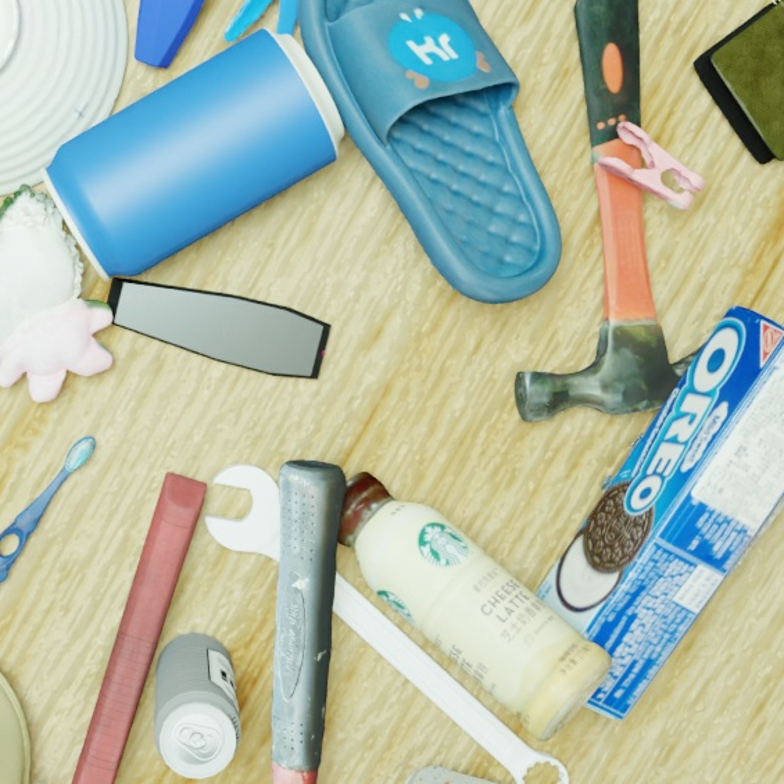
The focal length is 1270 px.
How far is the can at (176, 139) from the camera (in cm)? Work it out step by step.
Edges: (71, 229), (322, 81)
Physical size ≈ 15.2 cm
Size in the image = √((322 − 71)² + (229 − 81)²) = 291 px
Depth = focal length × physical size / size in the image = 1270 × 15.2 / 291 = 66.3 cm
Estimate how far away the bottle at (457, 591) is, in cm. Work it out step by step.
Edges: (345, 492), (583, 705)
Physical size ≈ 16.8 cm
Size in the image = √((583 − 345)² + (705 − 492)²) = 319 px
Depth = focal length × physical size / size in the image = 1270 × 16.8 / 319 = 66.9 cm
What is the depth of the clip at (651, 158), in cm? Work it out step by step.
Edges: (617, 132), (703, 188)
Physical size ≈ 5.4 cm
Size in the image = √((703 − 617)² + (188 − 132)²) = 103 px
Depth = focal length × physical size / size in the image = 1270 × 5.4 / 103 = 66.6 cm
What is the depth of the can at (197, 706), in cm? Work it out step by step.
Edges: (198, 633), (197, 779)
Physical size ≈ 7.7 cm
Size in the image = √((198 − 197)² + (779 − 633)²) = 146 px
Depth = focal length × physical size / size in the image = 1270 × 7.7 / 146 = 67.0 cm
